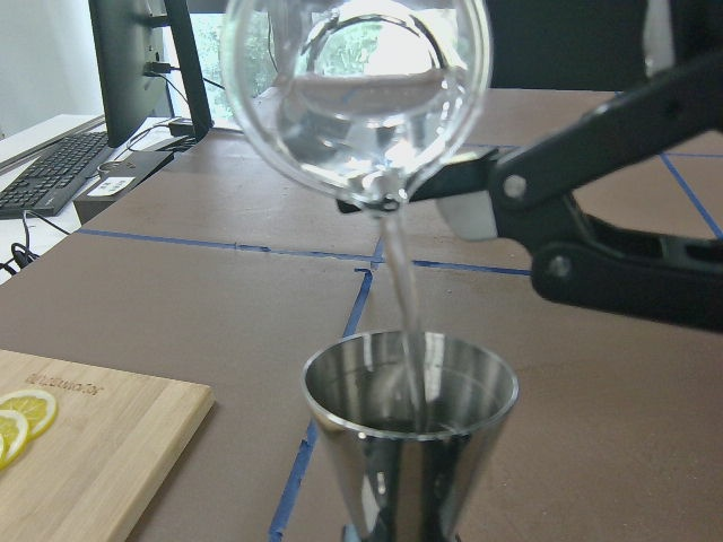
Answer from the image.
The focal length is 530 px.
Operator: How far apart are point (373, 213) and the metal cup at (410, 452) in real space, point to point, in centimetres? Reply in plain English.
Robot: In the real scene, point (373, 213) and the metal cup at (410, 452) are separated by 6.6 centimetres, point to point.
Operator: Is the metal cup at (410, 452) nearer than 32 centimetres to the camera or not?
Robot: Yes
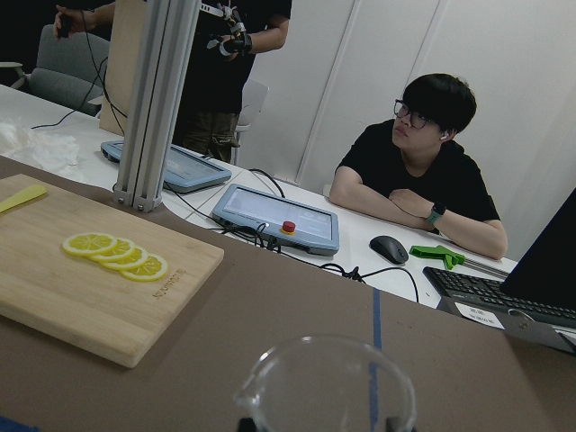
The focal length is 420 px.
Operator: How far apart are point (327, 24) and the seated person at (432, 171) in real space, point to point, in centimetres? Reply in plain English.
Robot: In the real scene, point (327, 24) and the seated person at (432, 171) are separated by 139.2 centimetres, point to point.
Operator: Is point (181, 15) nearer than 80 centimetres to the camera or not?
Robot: Yes
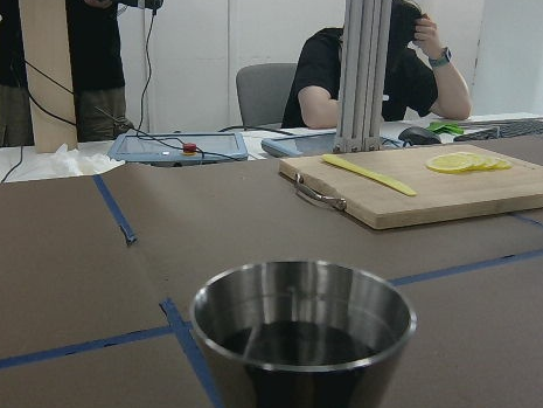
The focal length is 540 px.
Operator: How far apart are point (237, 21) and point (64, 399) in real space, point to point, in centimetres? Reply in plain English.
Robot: In the real scene, point (237, 21) and point (64, 399) are separated by 260.5 centimetres, point to point.
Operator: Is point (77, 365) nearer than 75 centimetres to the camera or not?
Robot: Yes
